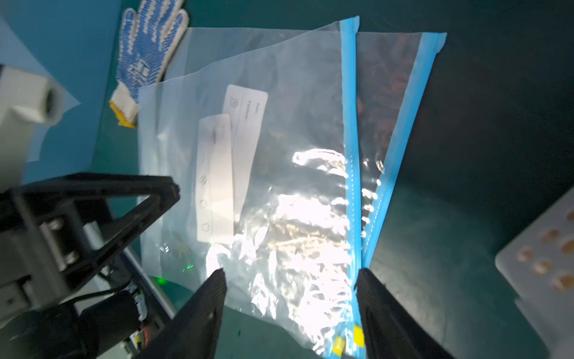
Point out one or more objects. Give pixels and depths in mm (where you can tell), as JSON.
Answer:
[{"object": "blue-dotted work glove", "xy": [149, 46], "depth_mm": 316}, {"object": "basket", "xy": [543, 263]}]

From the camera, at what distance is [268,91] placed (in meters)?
0.21

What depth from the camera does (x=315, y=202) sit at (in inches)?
7.50

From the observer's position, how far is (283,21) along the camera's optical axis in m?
0.20

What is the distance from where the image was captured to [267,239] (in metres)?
0.22

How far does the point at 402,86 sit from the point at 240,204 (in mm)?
190

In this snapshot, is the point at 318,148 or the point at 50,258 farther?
the point at 318,148

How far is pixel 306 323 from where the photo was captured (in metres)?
0.20

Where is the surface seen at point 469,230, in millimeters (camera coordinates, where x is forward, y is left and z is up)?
(139, -126, -39)

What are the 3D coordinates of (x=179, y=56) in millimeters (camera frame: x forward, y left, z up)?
(284, 152, 148)

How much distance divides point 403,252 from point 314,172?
9.4 cm

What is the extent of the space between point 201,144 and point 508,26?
0.964ft

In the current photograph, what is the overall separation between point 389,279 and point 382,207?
5.4 cm

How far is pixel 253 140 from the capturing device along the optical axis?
22.2 centimetres

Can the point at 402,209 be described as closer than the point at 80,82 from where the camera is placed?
Yes

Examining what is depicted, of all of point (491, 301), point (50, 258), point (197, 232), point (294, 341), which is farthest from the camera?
point (197, 232)

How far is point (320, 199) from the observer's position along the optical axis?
0.19 m

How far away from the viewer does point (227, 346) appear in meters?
0.25
